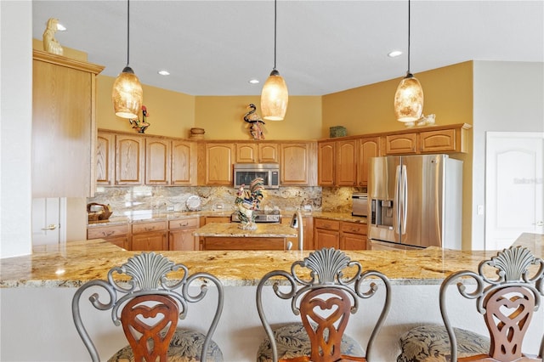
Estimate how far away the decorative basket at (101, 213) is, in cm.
384.6
